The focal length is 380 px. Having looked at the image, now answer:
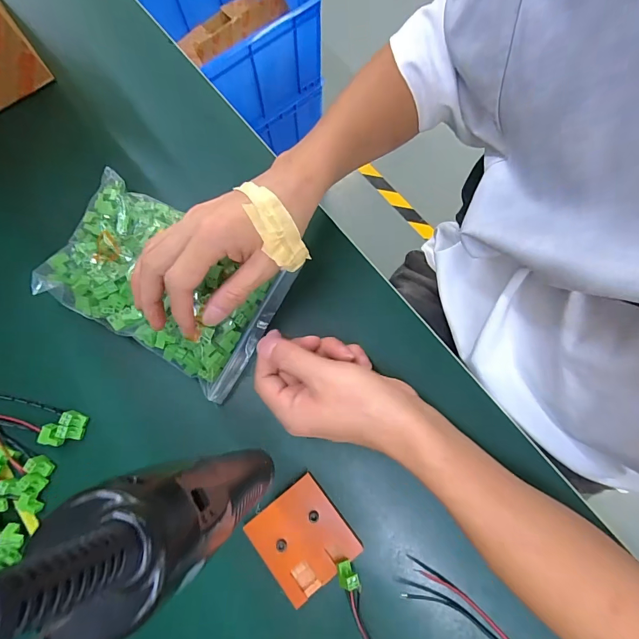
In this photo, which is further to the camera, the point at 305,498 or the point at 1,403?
the point at 1,403

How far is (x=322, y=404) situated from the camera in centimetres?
27.4

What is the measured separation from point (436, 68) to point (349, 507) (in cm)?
37.9

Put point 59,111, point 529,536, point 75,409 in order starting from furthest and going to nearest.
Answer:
point 59,111
point 75,409
point 529,536

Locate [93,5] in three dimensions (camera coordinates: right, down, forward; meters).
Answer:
(-0.298, -0.413, 0.496)

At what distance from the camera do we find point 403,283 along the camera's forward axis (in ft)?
1.626

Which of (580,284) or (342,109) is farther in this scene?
(342,109)

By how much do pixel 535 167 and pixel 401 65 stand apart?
153 millimetres

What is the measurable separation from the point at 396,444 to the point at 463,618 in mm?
171

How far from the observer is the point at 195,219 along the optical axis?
27.2 centimetres

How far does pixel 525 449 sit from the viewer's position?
33.8cm

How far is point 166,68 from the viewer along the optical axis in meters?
0.453

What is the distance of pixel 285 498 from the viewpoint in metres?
0.323

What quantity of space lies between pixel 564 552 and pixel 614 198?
0.223 metres

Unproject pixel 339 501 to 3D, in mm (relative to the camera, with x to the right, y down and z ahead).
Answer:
(17, 157, 326)

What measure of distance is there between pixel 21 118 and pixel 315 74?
79.3cm

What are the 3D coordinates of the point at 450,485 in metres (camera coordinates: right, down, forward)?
(0.090, 0.114, 0.258)

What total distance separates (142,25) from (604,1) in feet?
1.661

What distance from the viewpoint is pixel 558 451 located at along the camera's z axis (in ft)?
1.284

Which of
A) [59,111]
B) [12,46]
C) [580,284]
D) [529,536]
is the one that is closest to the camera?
[580,284]

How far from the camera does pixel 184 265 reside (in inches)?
10.17

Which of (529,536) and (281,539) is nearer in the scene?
(529,536)

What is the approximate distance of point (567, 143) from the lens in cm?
23.6
